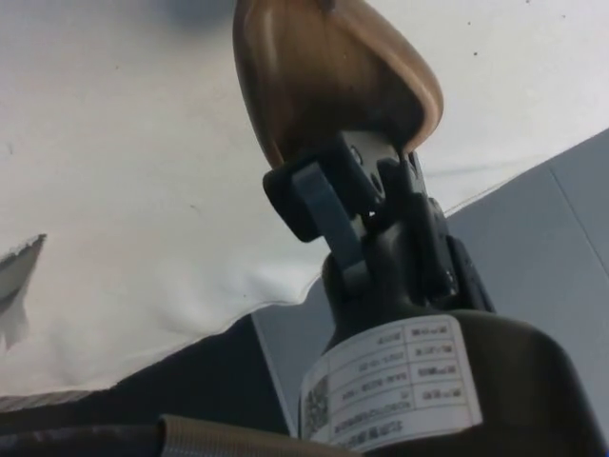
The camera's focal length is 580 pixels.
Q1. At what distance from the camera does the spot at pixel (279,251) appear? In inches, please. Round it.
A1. 24 inches

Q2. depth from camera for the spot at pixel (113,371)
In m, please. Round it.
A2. 0.83 meters

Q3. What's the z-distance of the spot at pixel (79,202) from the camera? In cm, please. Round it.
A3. 37 centimeters

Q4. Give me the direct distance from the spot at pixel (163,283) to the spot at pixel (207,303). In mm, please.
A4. 122 millimeters

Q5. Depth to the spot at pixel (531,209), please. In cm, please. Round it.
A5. 120 centimeters

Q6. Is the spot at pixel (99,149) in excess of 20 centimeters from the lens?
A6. Yep

